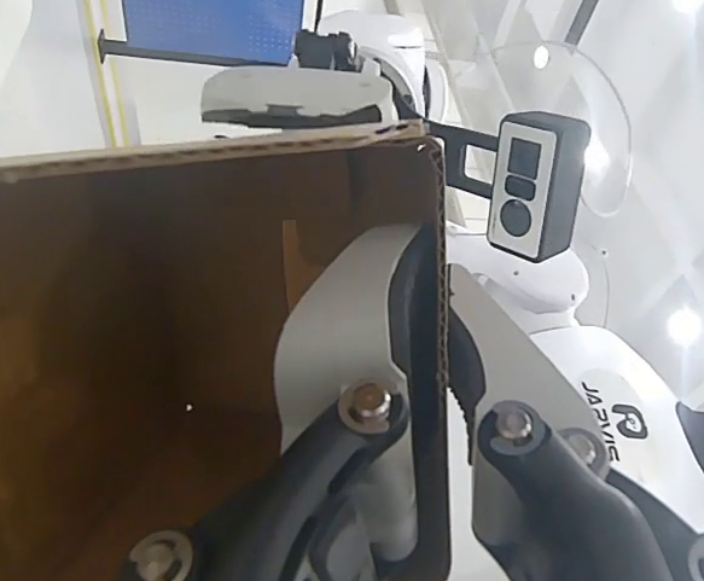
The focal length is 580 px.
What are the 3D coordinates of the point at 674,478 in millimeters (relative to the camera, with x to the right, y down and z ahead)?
(265, 158, 446)

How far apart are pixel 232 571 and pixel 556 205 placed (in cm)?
22.6

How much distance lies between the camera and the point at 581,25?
558.1 cm

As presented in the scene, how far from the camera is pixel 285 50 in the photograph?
3.367 meters

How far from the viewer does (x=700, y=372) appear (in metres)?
4.528

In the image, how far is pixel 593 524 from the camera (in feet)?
0.231

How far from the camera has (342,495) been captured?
85 mm

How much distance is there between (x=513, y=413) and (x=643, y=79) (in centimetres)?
592.8

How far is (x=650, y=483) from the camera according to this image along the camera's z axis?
0.428 meters

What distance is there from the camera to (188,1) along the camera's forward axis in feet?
10.173

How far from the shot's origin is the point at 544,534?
77 mm

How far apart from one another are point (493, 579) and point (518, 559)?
0.411m

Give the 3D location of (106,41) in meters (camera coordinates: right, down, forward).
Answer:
(-1.316, -1.340, 3.247)

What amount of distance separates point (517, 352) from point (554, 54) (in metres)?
6.724

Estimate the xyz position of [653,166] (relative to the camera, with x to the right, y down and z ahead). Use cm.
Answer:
(279.0, -115.7, 498.7)

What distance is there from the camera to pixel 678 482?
17.51 inches
